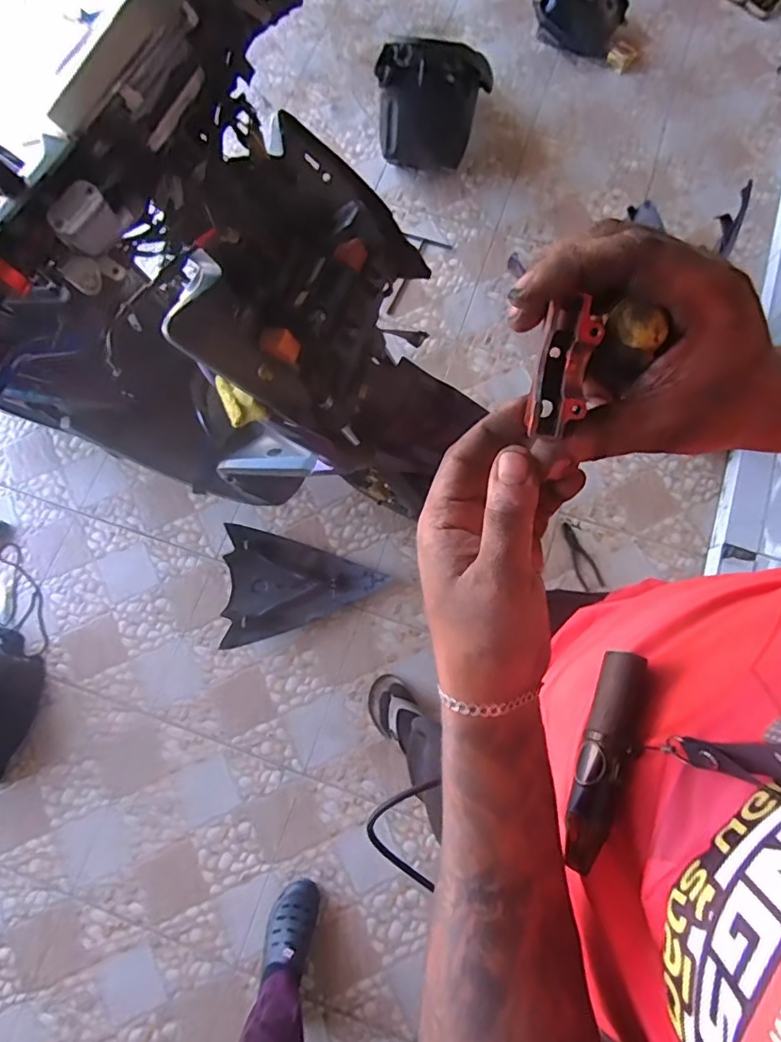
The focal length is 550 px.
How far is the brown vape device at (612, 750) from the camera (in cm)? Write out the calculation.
Opposite edges: (633, 653), (581, 876)
Physical size ≈ 12.7 cm
Size in pixels = √((633 - 581)² + (876 - 653)²) = 229 px
Depth = focal length × physical size / size in pixels = 550 × 12.7 / 229 = 30.5 cm
